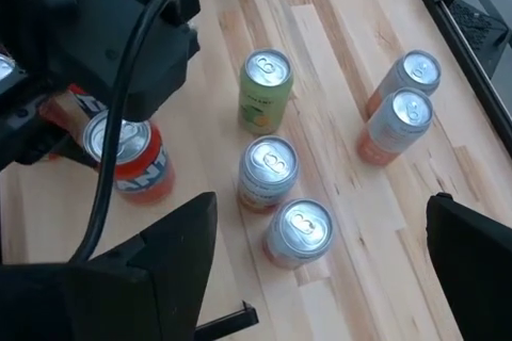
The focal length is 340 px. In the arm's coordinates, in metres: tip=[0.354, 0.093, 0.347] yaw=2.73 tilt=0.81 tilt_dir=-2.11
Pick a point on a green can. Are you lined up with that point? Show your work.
Green can: at (265, 87)
Going straight down, the gripper lands at: (264, 286)
Gap right in the image ~ -0.014 m
Gap up in the image ~ 0.210 m
Image right, in the arm's axes = (cos(yaw), sin(yaw)) = (cos(2.73), sin(2.73)) = (-0.916, 0.400)
Image up, in the arm's axes = (-sin(yaw), cos(yaw)) = (-0.400, -0.916)
Move = gap right * image right + gap up * image up = -0.014 * (-0.916, 0.400) + 0.210 * (-0.400, -0.916) = (-0.071, -0.198) m
Target = tip + move = (0.354, 0.093) + (-0.071, -0.198) = (0.283, -0.105) m
Distance to move = sqrt((-0.071)**2 + (-0.198)**2) = 0.210 m
Lined up (within 0.02 m)? 0.210 >= 0.02, so no
